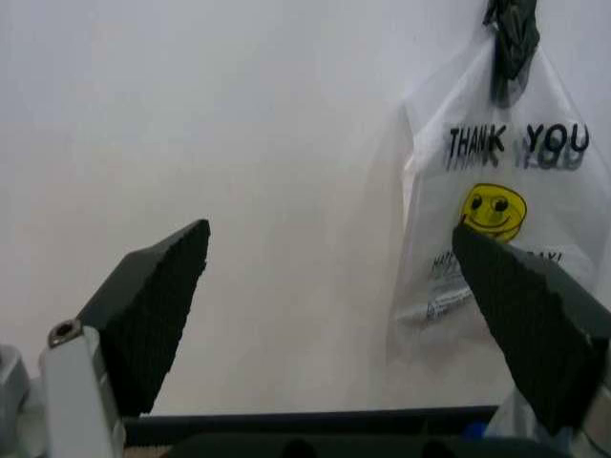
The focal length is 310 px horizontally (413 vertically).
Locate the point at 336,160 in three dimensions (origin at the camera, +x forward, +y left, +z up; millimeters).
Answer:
(473, -50, 80)

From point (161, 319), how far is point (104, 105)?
0.436 m

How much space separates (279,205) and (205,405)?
324 mm

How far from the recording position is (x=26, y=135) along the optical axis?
43.1 cm

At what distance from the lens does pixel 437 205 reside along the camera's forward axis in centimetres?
43.5

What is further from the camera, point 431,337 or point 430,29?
point 431,337

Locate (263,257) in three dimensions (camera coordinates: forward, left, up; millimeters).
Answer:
(505, 66, -32)

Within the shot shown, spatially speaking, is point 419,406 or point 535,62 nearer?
point 535,62

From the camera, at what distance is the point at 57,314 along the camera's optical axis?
50.6 cm

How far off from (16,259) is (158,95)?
303 millimetres

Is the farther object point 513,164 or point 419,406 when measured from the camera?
point 419,406

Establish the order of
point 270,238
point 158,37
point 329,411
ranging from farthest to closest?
point 329,411 > point 270,238 > point 158,37

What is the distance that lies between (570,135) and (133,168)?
0.632 meters

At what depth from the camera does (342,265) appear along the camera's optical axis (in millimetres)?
520

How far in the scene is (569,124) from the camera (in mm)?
435

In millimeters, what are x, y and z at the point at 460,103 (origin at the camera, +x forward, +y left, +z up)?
(411, -210, 127)

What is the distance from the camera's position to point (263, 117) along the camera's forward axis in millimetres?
449

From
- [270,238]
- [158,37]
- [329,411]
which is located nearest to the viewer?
[158,37]

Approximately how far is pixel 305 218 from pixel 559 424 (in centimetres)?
42.3

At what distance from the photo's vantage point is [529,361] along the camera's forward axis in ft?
0.280

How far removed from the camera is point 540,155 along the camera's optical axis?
45.2 centimetres

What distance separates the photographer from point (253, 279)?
514mm

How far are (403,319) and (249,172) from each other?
28.6 cm
